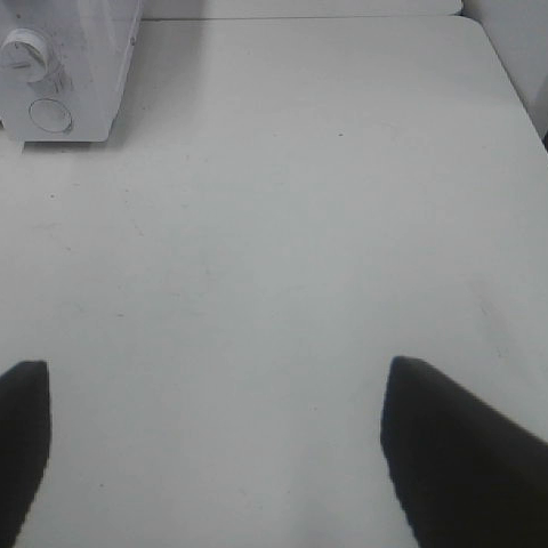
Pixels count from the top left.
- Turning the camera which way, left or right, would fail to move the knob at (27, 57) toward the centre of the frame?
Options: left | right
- right
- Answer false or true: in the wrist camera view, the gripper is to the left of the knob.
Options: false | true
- false
